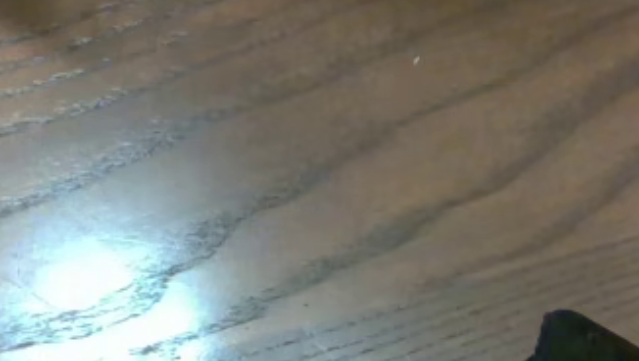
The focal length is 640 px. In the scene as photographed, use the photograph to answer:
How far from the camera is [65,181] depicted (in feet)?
0.481

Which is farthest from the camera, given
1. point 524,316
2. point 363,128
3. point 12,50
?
point 524,316

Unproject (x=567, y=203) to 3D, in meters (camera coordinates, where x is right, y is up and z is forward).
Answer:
(0.061, -0.005, 0.170)

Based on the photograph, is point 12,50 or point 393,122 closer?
point 12,50

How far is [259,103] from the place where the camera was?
148 mm

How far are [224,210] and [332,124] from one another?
0.034 meters

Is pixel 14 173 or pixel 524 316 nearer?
pixel 14 173

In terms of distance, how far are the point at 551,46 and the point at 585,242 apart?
53 mm

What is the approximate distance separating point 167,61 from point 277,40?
2.6cm

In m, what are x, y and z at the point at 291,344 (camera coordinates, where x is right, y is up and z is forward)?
(-0.008, -0.042, 0.171)

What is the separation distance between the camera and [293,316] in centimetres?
16.9

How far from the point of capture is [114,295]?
159 millimetres

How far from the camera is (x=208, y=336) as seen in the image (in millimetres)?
167

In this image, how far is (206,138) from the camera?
14.9 cm

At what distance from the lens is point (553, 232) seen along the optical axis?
17.2 centimetres

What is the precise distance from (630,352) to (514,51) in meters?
0.086

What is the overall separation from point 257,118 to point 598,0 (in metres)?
0.083

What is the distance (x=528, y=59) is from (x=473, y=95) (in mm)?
15

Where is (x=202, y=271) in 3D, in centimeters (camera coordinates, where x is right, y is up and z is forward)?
(-3.0, -2.3, 16.0)

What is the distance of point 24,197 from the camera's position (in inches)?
5.76

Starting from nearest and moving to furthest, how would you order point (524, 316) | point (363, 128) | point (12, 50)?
1. point (12, 50)
2. point (363, 128)
3. point (524, 316)

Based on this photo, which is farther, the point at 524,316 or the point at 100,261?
the point at 524,316

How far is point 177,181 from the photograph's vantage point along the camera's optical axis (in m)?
0.151
